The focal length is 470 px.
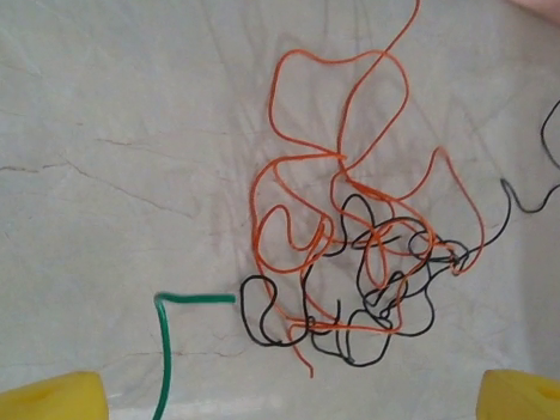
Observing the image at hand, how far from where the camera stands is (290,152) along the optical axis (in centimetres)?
25.4

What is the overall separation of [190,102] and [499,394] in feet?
0.607

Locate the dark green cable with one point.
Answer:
(166, 365)

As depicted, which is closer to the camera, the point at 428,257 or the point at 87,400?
the point at 87,400

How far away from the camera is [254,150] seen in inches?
9.59

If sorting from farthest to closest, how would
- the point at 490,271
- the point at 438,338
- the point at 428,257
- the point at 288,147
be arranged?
the point at 490,271 → the point at 438,338 → the point at 428,257 → the point at 288,147

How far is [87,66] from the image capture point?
0.203m

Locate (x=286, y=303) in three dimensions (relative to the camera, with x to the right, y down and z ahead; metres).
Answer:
(0.004, 0.051, 0.257)

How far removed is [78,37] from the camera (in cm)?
20.0

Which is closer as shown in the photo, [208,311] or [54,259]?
[54,259]

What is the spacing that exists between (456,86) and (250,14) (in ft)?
0.509

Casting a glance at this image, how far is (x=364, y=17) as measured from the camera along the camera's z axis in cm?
27.4

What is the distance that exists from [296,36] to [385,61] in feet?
0.210

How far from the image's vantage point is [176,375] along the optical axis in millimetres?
228

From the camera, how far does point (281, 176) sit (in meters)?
0.252

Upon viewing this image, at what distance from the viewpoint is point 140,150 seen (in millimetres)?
215

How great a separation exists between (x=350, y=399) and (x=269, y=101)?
0.182 metres

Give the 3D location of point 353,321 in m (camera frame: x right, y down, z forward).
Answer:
(0.044, 0.067, 0.281)
